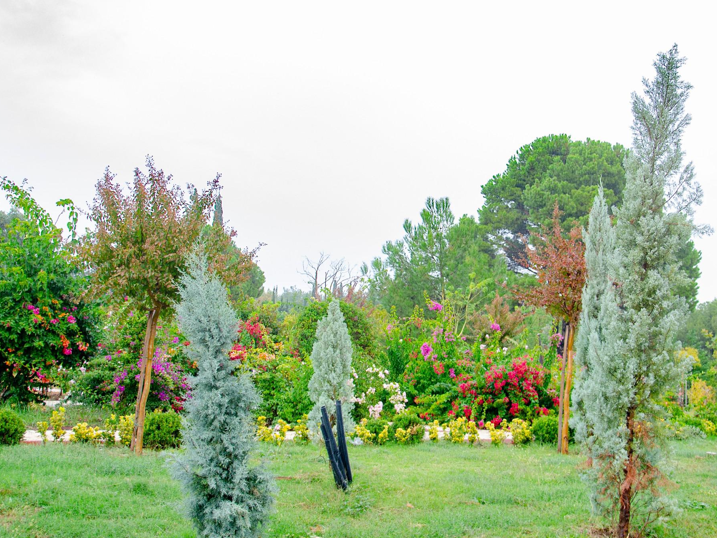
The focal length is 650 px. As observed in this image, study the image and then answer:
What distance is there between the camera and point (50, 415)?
11833 millimetres

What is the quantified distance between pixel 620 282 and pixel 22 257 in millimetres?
10768

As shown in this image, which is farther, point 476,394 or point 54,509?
point 476,394

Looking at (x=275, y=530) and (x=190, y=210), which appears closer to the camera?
(x=275, y=530)

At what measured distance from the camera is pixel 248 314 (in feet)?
64.0

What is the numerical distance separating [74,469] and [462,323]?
1240 cm

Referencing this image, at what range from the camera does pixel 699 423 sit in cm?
1383

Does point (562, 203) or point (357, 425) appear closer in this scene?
point (357, 425)

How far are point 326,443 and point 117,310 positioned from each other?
15.7ft

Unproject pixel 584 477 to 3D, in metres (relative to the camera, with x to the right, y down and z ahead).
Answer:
(2.04, 1.87, 5.77)

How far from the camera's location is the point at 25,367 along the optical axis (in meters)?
12.7

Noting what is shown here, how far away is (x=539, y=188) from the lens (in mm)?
28487

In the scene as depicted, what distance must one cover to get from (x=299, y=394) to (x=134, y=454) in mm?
4594

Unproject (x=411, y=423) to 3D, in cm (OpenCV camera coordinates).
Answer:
(104, 295, 1252)

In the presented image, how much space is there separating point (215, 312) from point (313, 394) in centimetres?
589

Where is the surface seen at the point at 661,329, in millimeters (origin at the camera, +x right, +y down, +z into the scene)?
(2610, 520, 5431)

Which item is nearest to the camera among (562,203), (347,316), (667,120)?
(667,120)

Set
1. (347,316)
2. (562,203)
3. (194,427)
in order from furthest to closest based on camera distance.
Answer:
(562,203) → (347,316) → (194,427)

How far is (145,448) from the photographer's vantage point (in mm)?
10145

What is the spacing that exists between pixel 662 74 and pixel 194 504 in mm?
5423

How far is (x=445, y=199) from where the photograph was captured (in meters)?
25.9

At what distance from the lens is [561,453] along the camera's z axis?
10657 mm

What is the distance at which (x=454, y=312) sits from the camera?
60.0 feet
